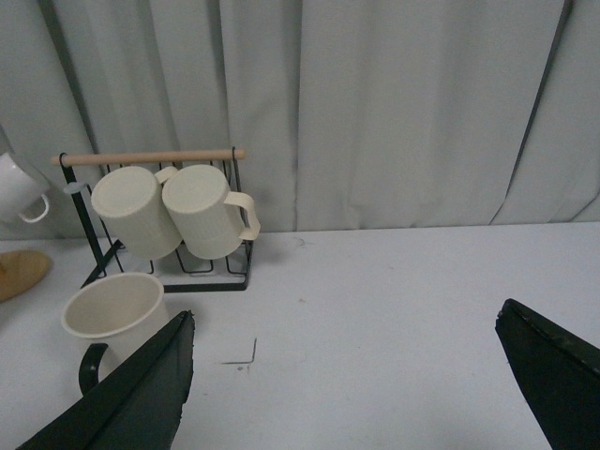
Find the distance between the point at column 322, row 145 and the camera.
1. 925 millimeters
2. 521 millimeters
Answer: 2. 521 millimeters
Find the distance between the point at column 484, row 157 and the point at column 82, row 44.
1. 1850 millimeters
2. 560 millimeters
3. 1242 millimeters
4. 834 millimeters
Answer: 2. 560 millimeters
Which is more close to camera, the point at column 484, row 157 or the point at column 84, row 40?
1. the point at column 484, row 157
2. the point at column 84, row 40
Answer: 2. the point at column 84, row 40
